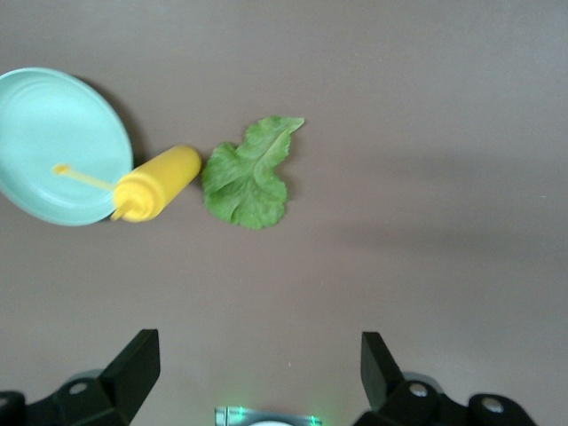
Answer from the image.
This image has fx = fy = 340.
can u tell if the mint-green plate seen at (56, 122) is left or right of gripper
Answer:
left
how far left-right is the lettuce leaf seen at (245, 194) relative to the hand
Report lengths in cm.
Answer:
left by 4.0cm
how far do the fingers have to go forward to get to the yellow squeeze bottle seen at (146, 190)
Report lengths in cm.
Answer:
15.7cm
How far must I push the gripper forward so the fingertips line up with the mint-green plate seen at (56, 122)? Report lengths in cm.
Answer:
29.4cm
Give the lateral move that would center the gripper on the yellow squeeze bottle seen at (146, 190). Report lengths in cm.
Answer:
left by 11.4cm
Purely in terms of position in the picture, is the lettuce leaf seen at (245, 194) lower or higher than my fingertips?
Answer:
higher
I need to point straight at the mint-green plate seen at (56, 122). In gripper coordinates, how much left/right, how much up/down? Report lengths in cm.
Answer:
left by 28.1cm, up by 14.6cm
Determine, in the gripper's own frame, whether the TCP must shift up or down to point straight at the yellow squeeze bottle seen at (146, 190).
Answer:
up
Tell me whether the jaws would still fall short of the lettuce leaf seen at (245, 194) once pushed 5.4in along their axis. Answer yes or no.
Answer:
yes
